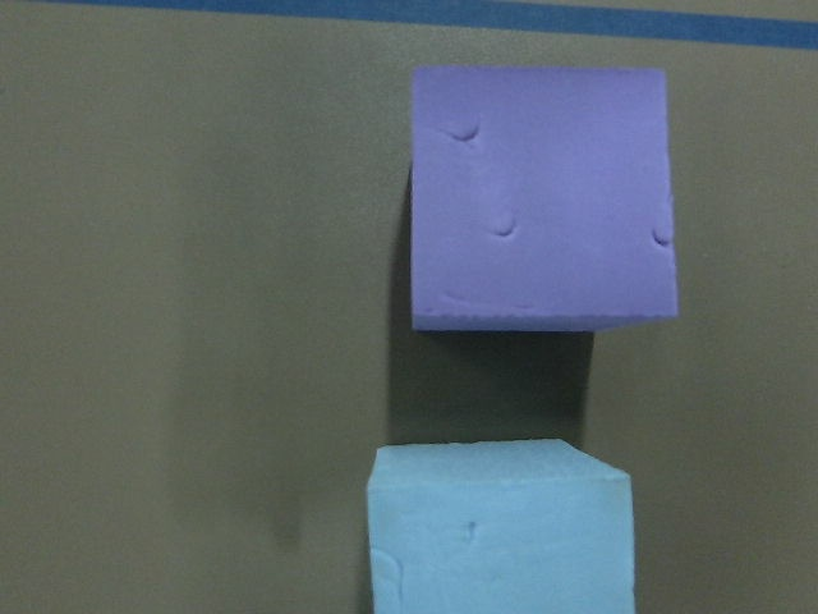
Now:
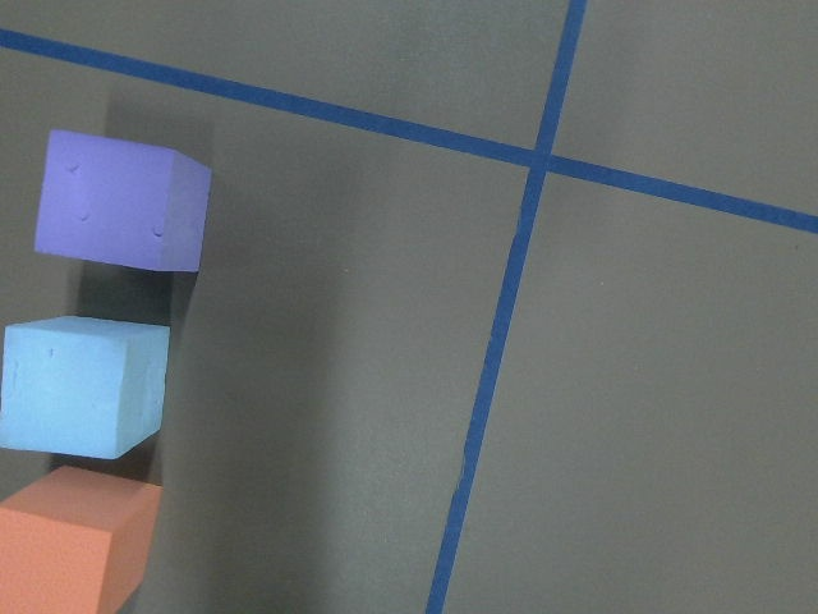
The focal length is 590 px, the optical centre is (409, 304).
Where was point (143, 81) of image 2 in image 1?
[450, 29]
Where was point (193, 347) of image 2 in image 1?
hidden
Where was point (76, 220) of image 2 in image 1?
[490, 238]
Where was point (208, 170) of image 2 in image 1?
hidden
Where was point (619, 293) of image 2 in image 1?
out of view
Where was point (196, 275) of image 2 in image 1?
[590, 339]
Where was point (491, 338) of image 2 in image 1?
out of view
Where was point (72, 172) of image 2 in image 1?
[467, 142]
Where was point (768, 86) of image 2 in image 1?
out of view
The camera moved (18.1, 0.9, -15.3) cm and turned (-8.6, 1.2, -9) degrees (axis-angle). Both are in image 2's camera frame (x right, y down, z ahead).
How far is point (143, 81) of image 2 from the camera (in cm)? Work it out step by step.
Same point in image 1: (450, 29)
Lens distortion: small
Corrected for the turn = (450, 29) rotated by (8.6, -1.2, 9) degrees = (494, -77)
Disparity in x = 494 - 143 = 351 px
Pixels from centre = 494 - 409 = 85 px
Depth = (focal length × move right - pixels from centre × move ahead) / disparity = (590 × 18.1 - 85 × (-15.3)) / 351 = (10679 - (-1300.5)) / 351 = 11979.5 / 351 = 34.1 cm
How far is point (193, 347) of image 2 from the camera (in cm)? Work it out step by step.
Same point in image 1: hidden, so can't triangulate
Depth by eye ≈ 35.1 cm
